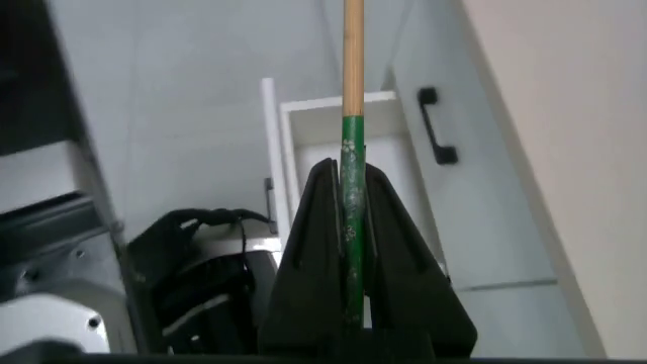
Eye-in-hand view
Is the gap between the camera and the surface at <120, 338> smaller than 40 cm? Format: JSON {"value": true}
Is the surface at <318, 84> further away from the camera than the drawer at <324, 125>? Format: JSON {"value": true}
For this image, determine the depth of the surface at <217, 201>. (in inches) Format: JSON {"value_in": 42.0}
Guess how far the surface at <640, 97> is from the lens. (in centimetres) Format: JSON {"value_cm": 27.7}
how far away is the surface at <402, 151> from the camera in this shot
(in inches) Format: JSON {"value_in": 27.7}
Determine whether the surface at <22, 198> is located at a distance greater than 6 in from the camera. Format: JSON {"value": true}
